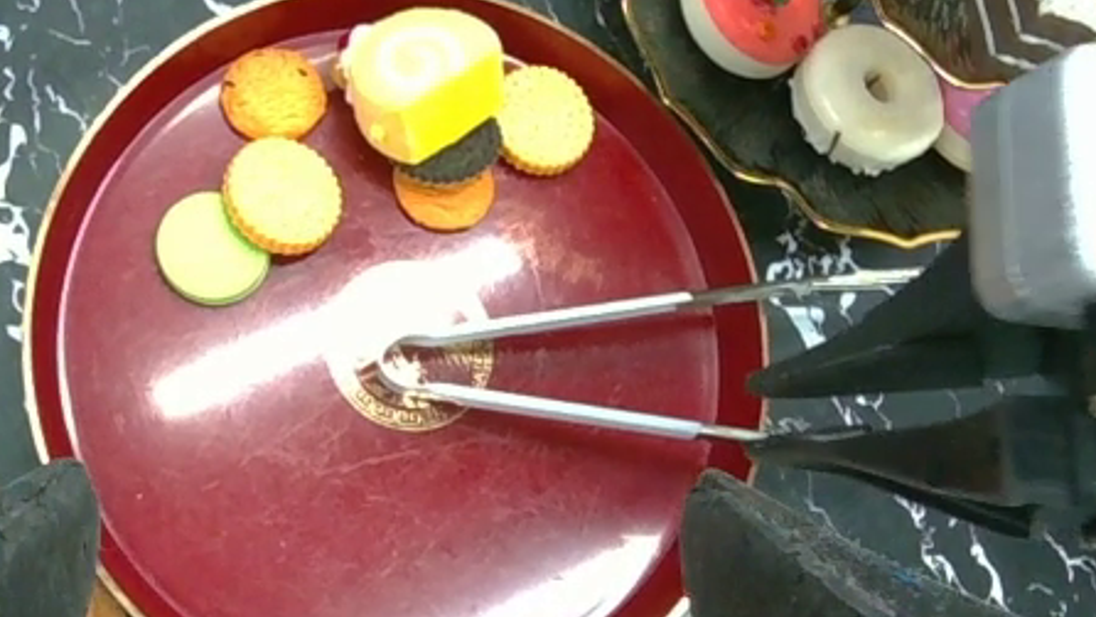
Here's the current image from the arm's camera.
(1) Pushing it away from the image centre, which direction does the round yellow biscuit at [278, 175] go: left or right?
Solution: left
(2) If you swept your eyes up from the bottom edge of the picture, which of the round yellow biscuit or the yellow cake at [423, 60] would you come to first?
Solution: the round yellow biscuit
(3) Treating the picture as a map oriented with south at the top, which is further south: the yellow cake or the round yellow biscuit?
Solution: the yellow cake
(4) Want the round yellow biscuit farther from the image centre? Push it from which side, right or left?
Solution: right
